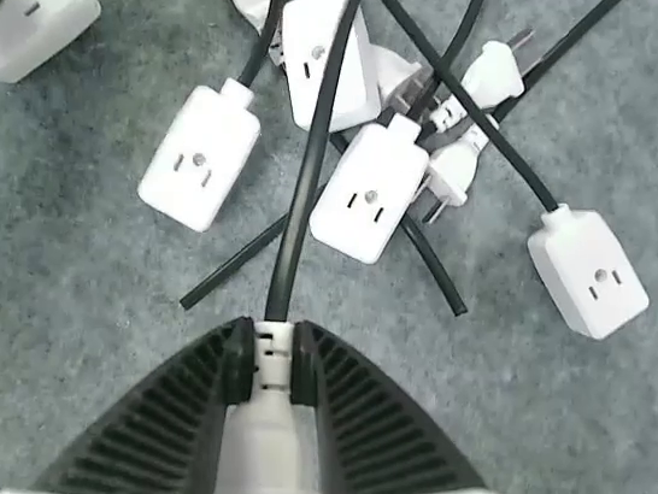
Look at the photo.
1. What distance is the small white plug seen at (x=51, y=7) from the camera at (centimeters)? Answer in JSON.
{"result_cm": 19.5}
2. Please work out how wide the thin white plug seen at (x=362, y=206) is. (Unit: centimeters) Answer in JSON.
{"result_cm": 3.3}
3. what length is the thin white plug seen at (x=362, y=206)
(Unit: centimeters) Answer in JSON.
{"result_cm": 5.8}
